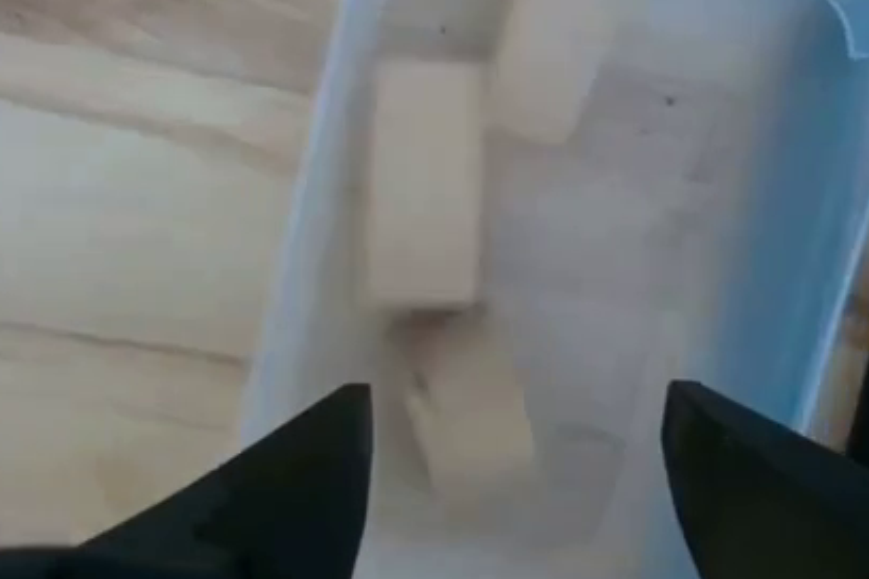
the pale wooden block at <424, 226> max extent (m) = 0.059
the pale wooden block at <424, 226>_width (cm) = 2.7
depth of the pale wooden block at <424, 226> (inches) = 6.6
